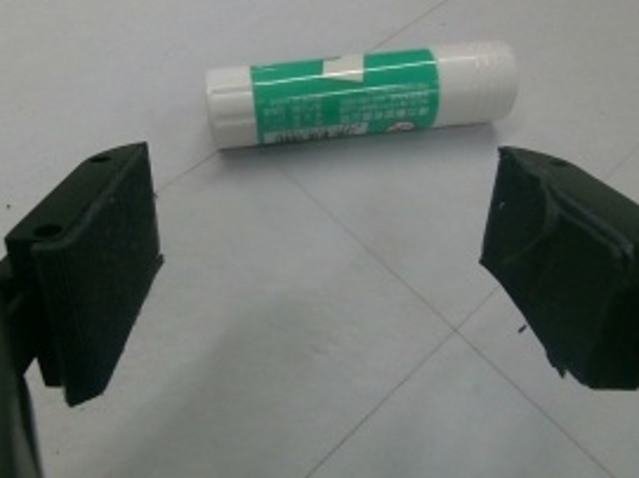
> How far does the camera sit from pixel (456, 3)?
I'd say 8.1 in.
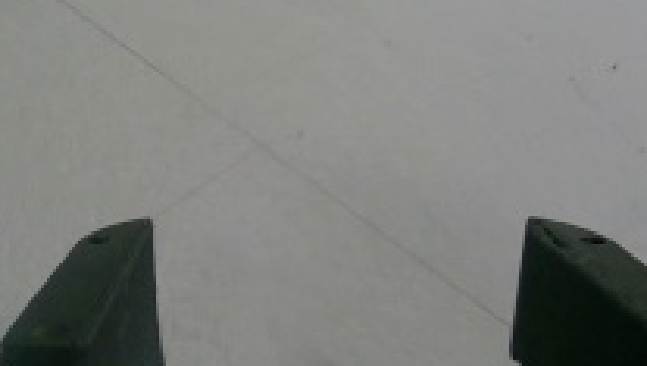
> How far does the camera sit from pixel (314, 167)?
I'd say 7.2 in.
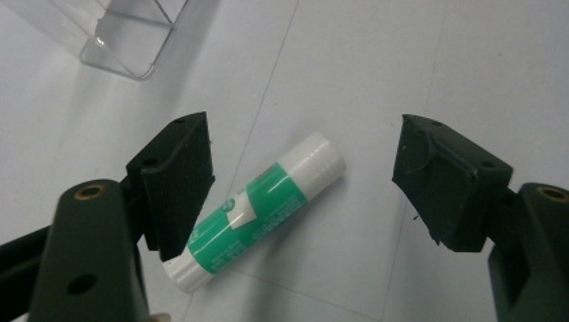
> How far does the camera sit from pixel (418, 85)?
I'd say 6.5 in.
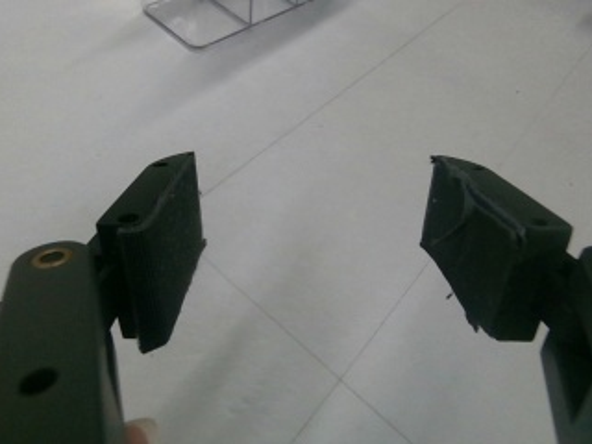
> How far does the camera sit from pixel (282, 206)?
I'd say 7.1 in.
